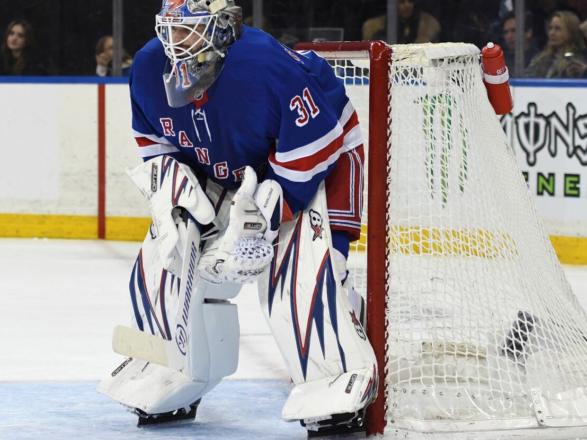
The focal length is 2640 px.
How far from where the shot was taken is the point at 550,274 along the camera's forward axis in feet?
22.2

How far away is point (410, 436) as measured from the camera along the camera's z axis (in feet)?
19.6

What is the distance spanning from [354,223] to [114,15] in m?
8.36

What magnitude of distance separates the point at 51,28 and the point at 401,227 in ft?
26.7

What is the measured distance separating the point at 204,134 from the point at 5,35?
869 cm

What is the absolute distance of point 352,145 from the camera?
614cm

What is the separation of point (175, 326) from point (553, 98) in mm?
6537

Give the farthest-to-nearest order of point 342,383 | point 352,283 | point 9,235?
point 9,235
point 352,283
point 342,383

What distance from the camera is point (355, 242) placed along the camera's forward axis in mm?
6725

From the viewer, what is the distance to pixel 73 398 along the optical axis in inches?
269

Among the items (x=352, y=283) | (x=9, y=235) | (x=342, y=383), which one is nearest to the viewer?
(x=342, y=383)

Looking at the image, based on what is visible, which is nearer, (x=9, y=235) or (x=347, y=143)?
(x=347, y=143)

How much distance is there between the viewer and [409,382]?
21.6ft

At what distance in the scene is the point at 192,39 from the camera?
5716 mm

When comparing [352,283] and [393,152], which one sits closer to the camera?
[393,152]

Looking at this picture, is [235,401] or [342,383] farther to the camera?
[235,401]

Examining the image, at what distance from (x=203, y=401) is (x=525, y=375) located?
100 centimetres

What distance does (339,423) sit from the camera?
19.3ft

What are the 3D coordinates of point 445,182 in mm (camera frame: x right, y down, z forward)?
(400, -98, 6965)

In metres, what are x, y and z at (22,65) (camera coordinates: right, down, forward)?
(-1.48, -0.84, 14.37)

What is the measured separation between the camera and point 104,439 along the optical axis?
19.6 feet

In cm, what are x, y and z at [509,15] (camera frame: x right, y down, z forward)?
(109, -103, 1328)

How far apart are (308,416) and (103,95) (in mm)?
8403
